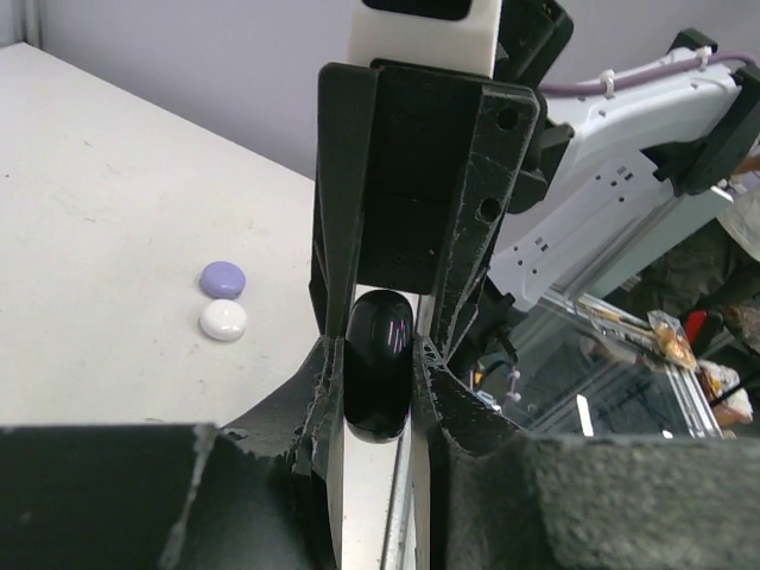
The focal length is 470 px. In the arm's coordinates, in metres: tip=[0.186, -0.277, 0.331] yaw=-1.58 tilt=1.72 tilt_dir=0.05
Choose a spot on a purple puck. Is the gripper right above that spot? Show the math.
Purple puck: pixel (222, 279)
Spot straight below the gripper: (380, 346)
Error right in the image ≈ -0.082 m
Error up in the image ≈ 0.301 m
Image right, in the arm's axes = (cos(yaw), sin(yaw)) = (cos(-1.58), sin(-1.58)) = (-0.009, -1.000)
Image up, in the arm's axes = (-sin(yaw), cos(yaw)) = (1.000, -0.009)
Move = error right × image right + error up × image up = -0.082 × (-0.009, -1.000) + 0.301 × (1.000, -0.009) = (0.302, 0.079) m
New position = tip + move = (0.186, -0.277) + (0.302, 0.079) = (0.488, -0.198) m
Distance to move = √(0.302² + 0.079²) = 0.312 m
Lined up (within 0.02 m)? 0.312 ≥ 0.02, so no
